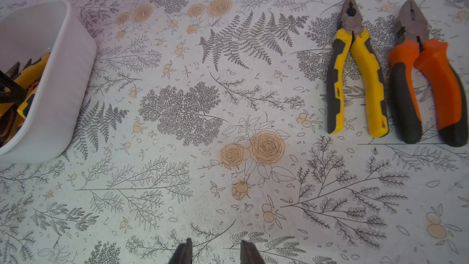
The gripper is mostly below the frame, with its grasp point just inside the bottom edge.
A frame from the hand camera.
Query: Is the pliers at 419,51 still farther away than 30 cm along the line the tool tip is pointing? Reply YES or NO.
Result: NO
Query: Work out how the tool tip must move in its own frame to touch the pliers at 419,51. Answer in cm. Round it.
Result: Right: 22 cm; up: 9 cm; forward: 15 cm
